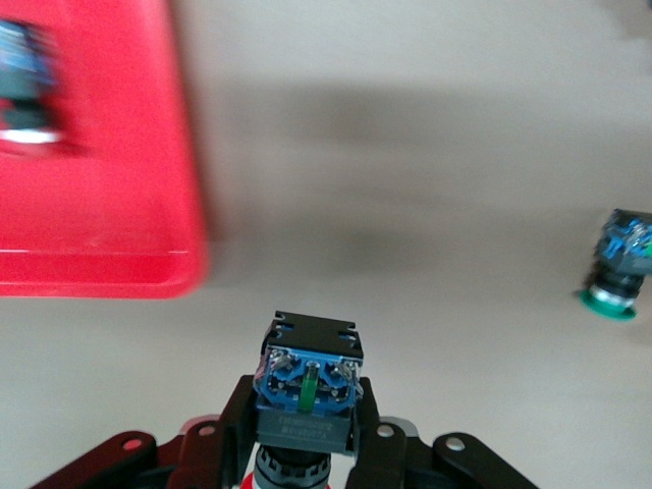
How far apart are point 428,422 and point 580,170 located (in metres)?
0.27

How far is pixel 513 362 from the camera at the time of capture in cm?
35.4

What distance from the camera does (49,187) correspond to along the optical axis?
0.933 feet

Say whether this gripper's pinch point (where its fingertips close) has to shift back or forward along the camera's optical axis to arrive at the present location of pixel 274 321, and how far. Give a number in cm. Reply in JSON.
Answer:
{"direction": "back", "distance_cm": 2.4}

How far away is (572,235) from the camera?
0.29m

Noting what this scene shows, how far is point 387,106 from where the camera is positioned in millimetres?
254

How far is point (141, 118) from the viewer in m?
0.26

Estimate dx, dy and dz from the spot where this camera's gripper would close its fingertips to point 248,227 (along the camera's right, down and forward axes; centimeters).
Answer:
(-5.1, -7.8, 13.3)

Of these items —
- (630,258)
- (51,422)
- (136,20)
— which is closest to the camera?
(136,20)

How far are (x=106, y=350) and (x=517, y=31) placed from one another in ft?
1.34

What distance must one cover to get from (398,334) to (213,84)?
242mm

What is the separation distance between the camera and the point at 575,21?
0.23 metres

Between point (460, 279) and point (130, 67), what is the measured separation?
0.904 feet

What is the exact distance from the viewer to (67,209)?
11.51 inches

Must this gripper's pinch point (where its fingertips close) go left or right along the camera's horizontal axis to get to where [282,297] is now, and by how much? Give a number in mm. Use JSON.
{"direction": "left", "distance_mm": 28}

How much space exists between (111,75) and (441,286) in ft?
0.91

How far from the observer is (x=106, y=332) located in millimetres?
351

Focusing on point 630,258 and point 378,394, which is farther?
point 378,394

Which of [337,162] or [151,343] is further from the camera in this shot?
[151,343]

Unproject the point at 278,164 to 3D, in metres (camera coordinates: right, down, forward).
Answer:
(-0.035, -0.058, 0.273)

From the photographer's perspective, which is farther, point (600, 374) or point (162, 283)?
point (600, 374)

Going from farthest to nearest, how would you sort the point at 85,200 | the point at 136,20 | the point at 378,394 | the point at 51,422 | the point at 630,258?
the point at 51,422
the point at 378,394
the point at 85,200
the point at 630,258
the point at 136,20

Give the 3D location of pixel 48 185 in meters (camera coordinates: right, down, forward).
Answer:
(-0.204, -0.046, 0.284)

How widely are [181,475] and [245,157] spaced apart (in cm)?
21.6

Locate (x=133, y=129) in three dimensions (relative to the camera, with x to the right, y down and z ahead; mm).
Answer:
(-131, -80, 263)

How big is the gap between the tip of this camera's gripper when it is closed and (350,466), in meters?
0.32

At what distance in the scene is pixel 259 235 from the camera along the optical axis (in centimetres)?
30.0
